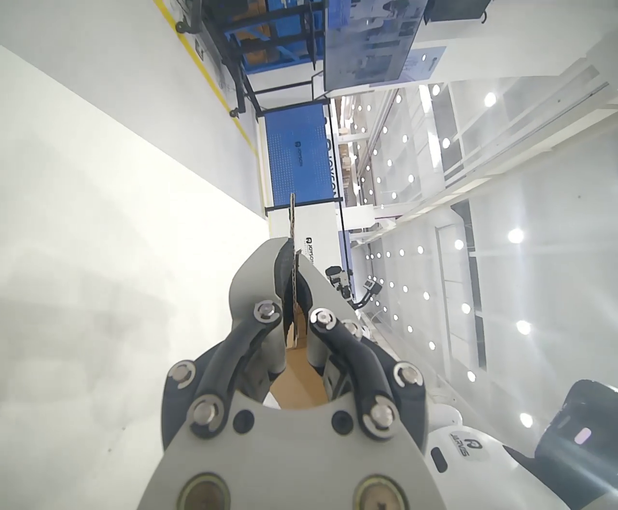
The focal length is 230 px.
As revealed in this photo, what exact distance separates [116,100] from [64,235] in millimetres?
1227

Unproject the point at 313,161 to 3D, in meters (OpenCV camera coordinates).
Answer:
(0.273, -1.508, 3.521)

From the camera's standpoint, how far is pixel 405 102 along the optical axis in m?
5.052

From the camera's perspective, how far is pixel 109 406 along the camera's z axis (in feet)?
0.702

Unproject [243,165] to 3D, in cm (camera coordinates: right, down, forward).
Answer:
(-61.9, -111.6, 272.3)

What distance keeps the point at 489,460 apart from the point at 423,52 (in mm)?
3864

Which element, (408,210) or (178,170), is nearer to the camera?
(178,170)

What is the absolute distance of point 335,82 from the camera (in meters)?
2.438

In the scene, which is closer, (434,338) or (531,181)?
(531,181)

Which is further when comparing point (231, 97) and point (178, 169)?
point (231, 97)

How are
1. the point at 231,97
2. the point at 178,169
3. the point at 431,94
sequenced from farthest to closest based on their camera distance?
1. the point at 431,94
2. the point at 231,97
3. the point at 178,169

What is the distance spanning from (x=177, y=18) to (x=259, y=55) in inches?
52.54

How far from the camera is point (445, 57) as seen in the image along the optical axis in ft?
8.925

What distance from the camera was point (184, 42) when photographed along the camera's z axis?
1.591 metres

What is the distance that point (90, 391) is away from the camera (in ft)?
0.642

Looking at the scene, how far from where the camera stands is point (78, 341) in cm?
19.2

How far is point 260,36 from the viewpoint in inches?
87.87

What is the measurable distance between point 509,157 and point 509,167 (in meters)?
0.311

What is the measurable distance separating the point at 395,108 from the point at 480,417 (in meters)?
7.136

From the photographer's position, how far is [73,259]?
0.195 metres

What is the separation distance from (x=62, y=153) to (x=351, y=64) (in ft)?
9.316

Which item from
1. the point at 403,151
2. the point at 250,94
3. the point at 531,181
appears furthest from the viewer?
the point at 403,151

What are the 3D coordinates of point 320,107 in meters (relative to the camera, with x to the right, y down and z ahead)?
(0.389, -2.355, 3.511)
